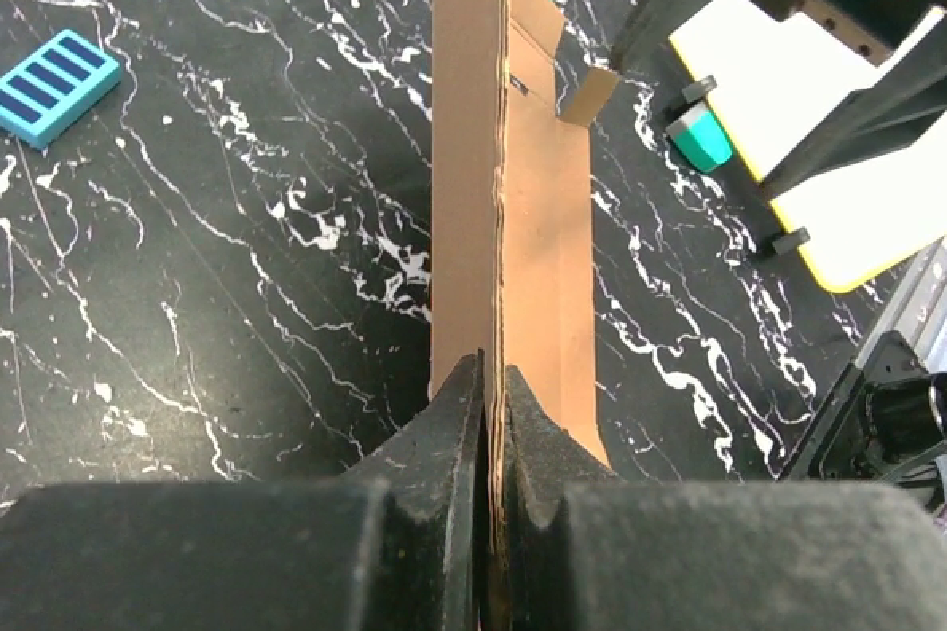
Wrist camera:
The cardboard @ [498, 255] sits 39 mm from the gripper's fingertips.
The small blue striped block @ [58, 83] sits 284 mm from the gripper's fingertips.
